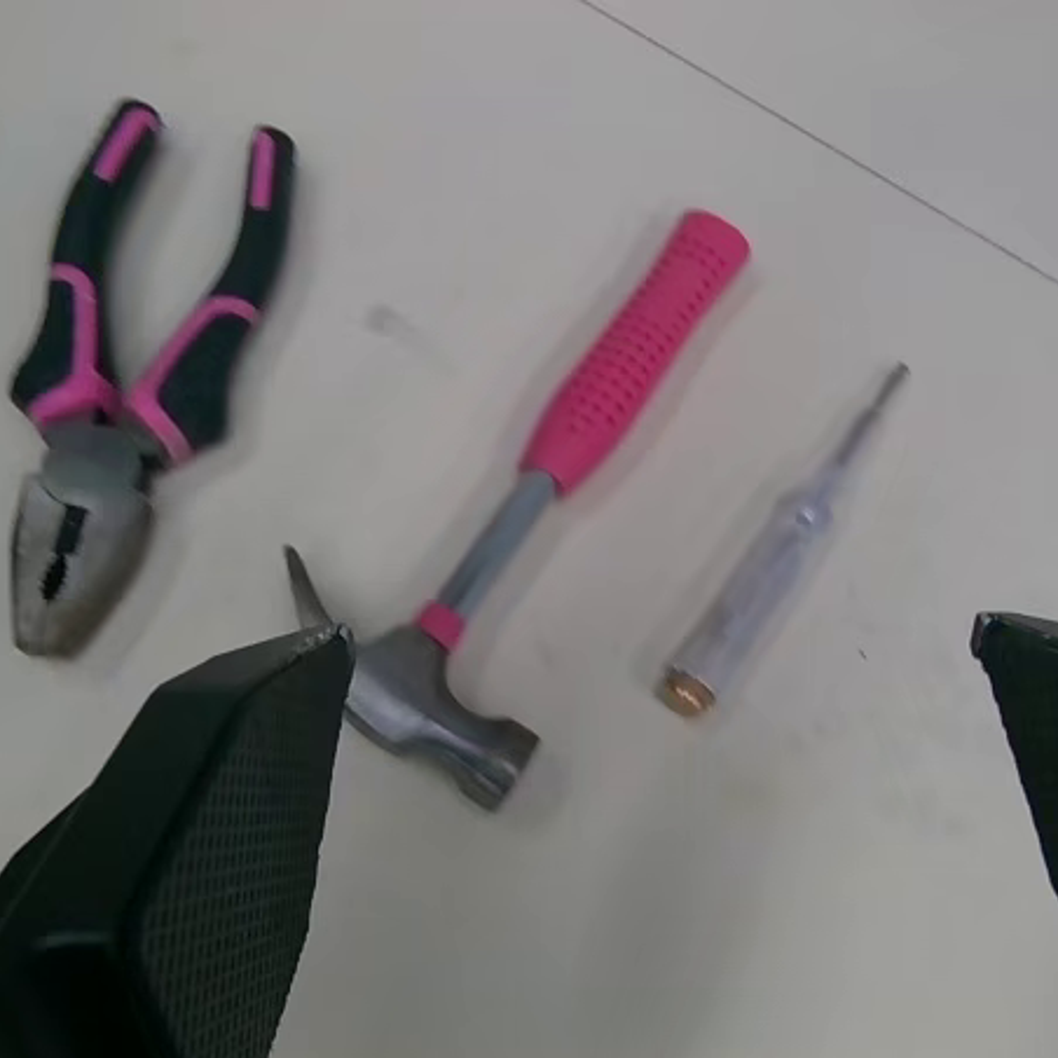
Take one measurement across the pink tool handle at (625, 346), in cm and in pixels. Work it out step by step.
Physical span ~ 2.1 cm
Edge pixels: (604, 331), (666, 374)
Span in pixels = sqrt((666 - 604)**2 + (374 - 331)**2) = 75 px
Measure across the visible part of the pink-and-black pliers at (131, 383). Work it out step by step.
Physical span ~ 4.7 cm
Edge pixels: (29, 350), (225, 415)
Span in pixels = sqrt((225 - 29)**2 + (415 - 350)**2) = 206 px
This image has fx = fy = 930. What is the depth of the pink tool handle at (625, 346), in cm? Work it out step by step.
Distance = focal length * physical span / span in pixels = 930 * 2.1 / 75 = 26.0 cm
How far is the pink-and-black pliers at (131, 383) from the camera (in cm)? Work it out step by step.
Distance = focal length * physical span / span in pixels = 930 * 4.7 / 206 = 21.2 cm
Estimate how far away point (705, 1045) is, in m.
0.19
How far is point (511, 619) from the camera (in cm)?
22.5
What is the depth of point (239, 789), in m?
0.07
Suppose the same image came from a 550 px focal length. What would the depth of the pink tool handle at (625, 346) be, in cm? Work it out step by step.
Distance = focal length * physical span / span in pixels = 550 * 2.1 / 75 = 15.4 cm
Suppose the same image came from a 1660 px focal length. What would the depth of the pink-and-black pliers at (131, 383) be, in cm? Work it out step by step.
Distance = focal length * physical span / span in pixels = 1660 * 4.7 / 206 = 37.9 cm
